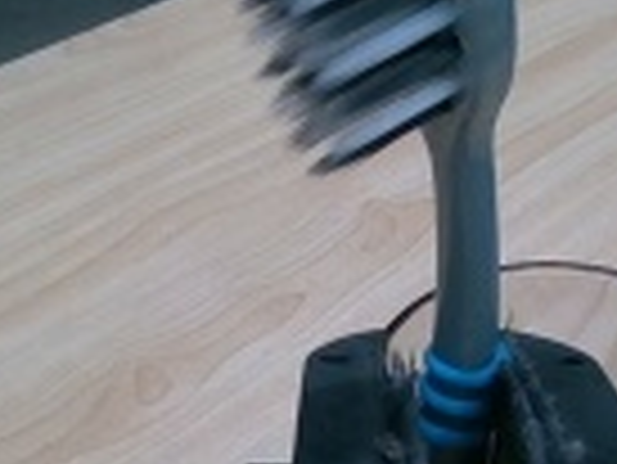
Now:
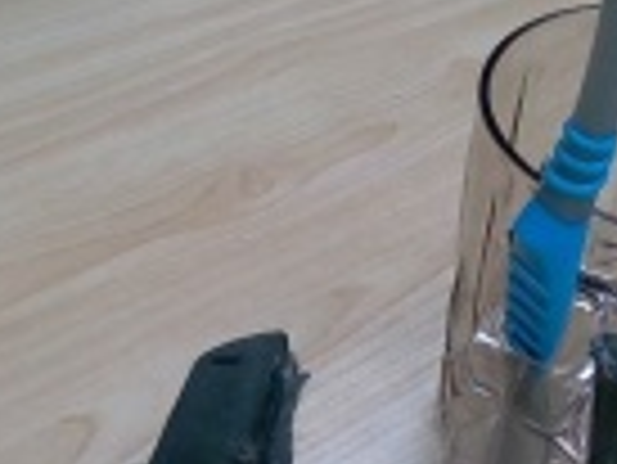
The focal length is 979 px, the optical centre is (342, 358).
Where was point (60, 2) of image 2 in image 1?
out of view
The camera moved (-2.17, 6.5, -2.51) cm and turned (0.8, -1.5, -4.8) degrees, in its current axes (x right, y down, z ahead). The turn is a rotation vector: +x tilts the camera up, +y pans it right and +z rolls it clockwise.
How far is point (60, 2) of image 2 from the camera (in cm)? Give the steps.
Match in image 1: out of view, so can't triangulate
Estimated depth ≈ 38.4 cm
